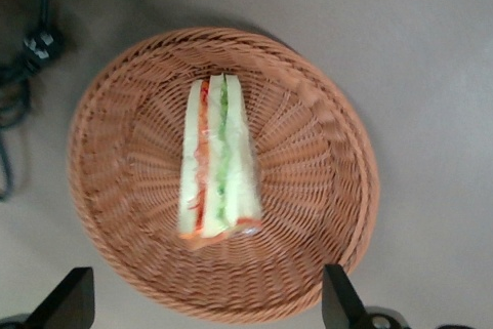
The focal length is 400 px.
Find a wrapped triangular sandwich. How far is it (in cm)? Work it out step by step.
Pixel: (217, 158)
Edges: (181, 164), (253, 154)
Apparent size = √((253 − 181)² + (164 − 154)²) = 73 px
True size ≈ 6.0 cm
Distance from the camera = focal length × true size / apparent size = 400 × 6.0 / 73 = 32.9 cm
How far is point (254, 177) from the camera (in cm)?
34.6
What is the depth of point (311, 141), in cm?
38.0
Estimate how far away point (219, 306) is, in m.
0.40
